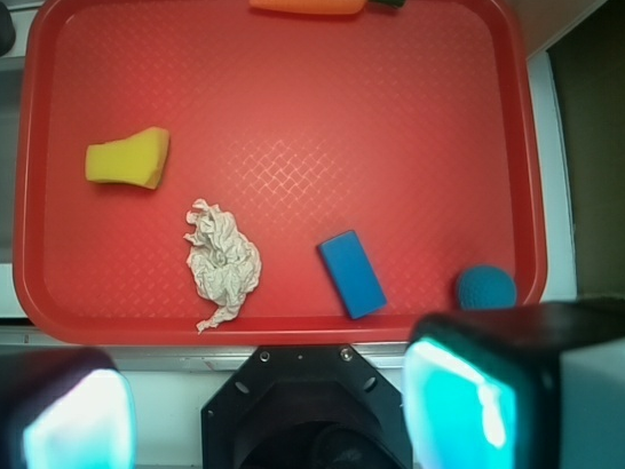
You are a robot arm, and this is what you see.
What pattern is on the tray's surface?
a fine diamond crosshatch
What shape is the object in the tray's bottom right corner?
round
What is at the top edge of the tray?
an orange toy carrot
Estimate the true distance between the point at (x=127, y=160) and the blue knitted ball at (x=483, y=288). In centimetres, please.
Somewhere around 27.2 cm.
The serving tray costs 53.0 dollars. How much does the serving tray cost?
The serving tray costs 53.0 dollars.
